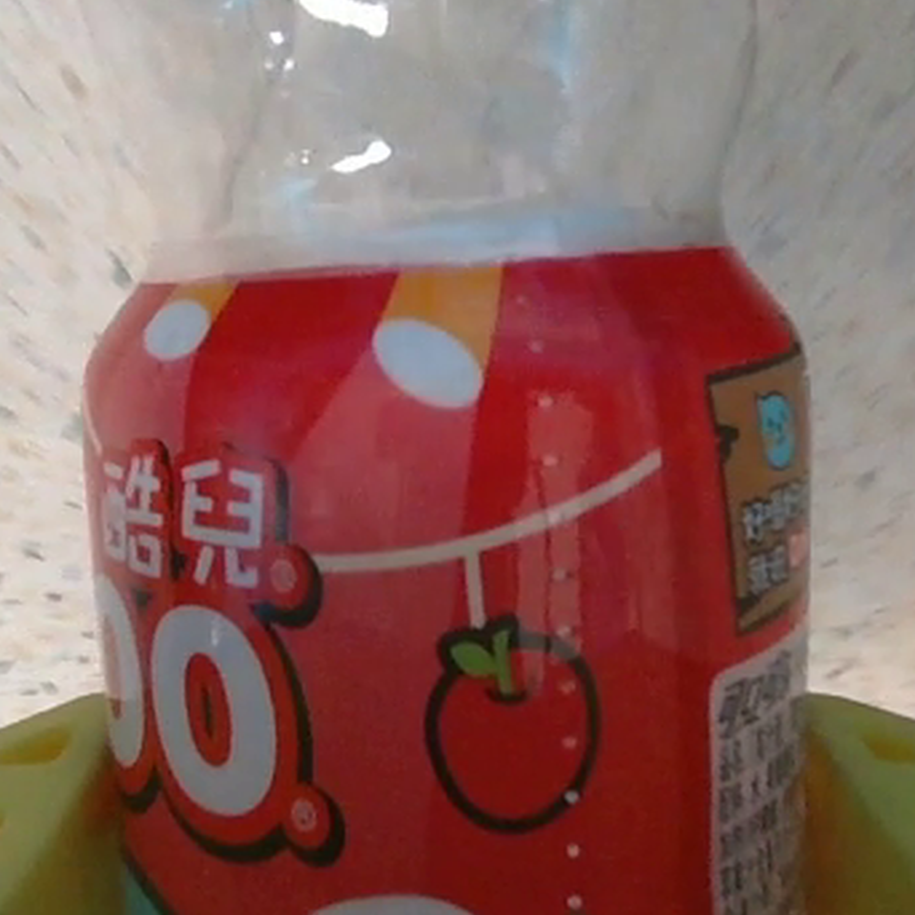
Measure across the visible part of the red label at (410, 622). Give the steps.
True size: about 4.9 cm
Edge pixels: (103, 622), (801, 622)
Size in the image = 801 - 103 = 698 px
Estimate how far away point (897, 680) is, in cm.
24.0
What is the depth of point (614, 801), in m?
0.064
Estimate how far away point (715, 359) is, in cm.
6.9
